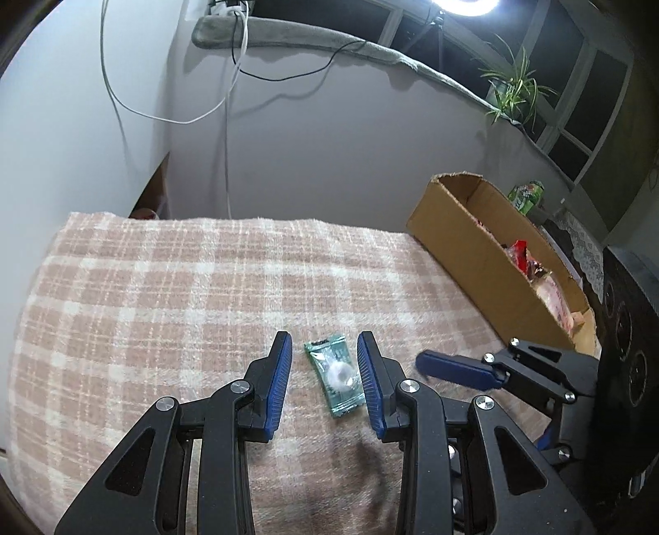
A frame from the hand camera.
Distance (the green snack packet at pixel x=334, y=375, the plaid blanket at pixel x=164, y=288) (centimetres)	11.9
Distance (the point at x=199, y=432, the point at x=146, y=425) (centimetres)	1.8
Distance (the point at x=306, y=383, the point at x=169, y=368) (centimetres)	7.8
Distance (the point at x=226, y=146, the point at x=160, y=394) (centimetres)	55.1
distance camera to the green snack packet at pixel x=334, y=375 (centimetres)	13.5
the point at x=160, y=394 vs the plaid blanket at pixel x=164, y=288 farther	plaid blanket at pixel x=164, y=288
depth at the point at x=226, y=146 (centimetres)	49.8
